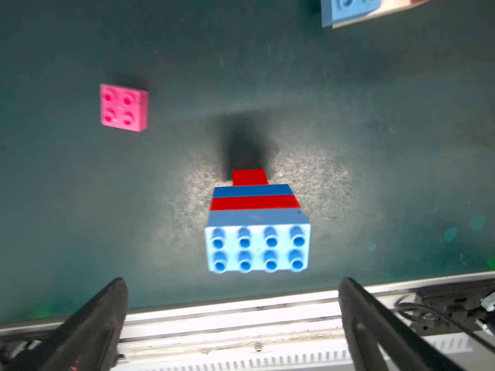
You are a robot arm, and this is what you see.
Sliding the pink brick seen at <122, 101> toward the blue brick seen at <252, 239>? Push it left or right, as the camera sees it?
Right
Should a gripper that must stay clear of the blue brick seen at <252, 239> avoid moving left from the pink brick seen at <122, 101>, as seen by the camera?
No
